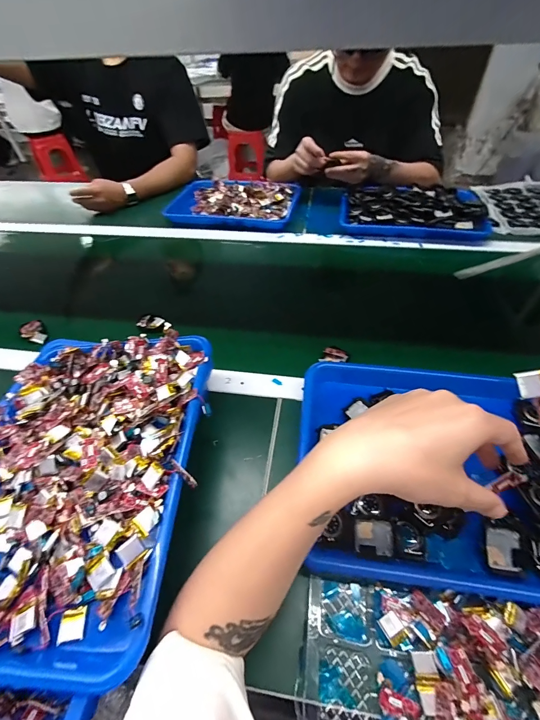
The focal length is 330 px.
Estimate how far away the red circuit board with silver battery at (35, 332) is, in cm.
58.2
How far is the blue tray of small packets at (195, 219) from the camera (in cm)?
87.6
